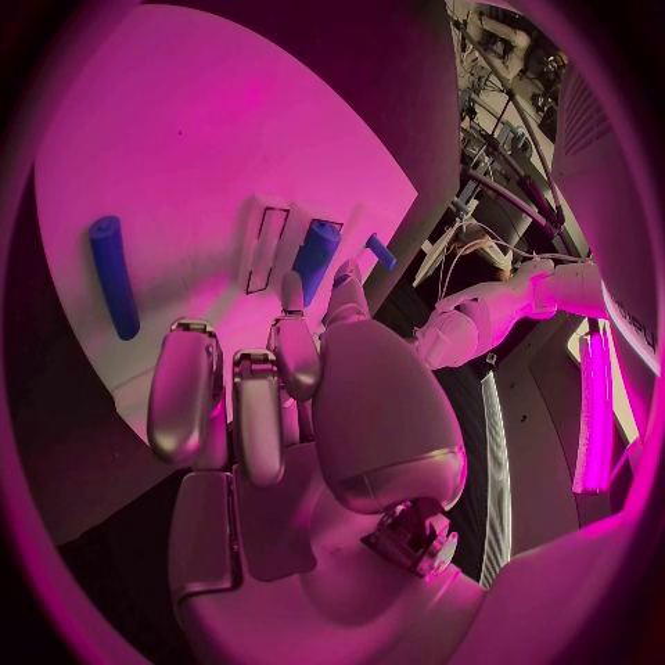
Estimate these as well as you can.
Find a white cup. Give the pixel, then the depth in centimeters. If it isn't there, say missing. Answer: missing
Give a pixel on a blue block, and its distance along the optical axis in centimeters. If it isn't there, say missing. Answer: 315,259, 13.5 cm
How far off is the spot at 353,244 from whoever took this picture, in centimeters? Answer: 21.2 cm
